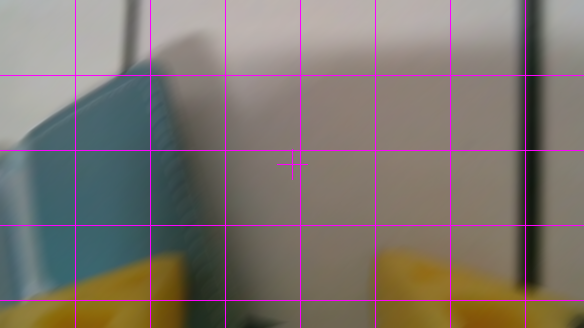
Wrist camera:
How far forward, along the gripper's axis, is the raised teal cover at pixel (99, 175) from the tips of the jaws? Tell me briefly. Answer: 22 mm more.
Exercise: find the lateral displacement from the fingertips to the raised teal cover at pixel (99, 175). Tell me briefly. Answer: 43 mm left, approximately.
